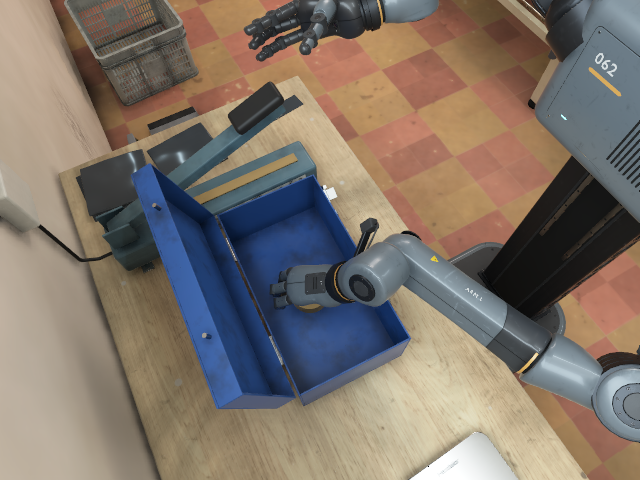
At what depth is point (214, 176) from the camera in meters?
1.03

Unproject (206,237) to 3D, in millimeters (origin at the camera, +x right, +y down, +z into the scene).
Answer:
(-206, -5, 830)

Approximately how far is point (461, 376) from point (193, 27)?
2.45 metres

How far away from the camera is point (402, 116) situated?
223.5 centimetres

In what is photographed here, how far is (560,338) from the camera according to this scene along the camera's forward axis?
59.3cm

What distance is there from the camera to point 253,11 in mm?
2611

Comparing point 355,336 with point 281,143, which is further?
point 281,143

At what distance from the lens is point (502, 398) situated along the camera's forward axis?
80.4cm

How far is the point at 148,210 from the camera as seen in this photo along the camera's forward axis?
635 millimetres

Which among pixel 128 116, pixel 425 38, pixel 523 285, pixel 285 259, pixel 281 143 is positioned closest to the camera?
pixel 285 259

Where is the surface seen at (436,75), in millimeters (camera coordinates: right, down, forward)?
(599, -845, 2352)

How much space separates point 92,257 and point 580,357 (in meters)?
0.89

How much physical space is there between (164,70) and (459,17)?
1.62 m

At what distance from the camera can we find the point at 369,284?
0.62 m

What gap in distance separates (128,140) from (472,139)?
1.61 metres

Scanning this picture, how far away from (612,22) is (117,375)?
3.023 feet

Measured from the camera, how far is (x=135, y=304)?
90.0 cm

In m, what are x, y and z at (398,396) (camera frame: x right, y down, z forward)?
(0.139, 0.277, 0.810)

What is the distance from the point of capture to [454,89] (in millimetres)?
2306

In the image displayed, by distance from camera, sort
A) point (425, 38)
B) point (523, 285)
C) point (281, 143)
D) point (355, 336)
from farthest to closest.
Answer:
1. point (425, 38)
2. point (523, 285)
3. point (281, 143)
4. point (355, 336)

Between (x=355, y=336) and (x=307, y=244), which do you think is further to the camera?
(x=307, y=244)

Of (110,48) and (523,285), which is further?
(110,48)

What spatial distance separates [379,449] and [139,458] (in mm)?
390
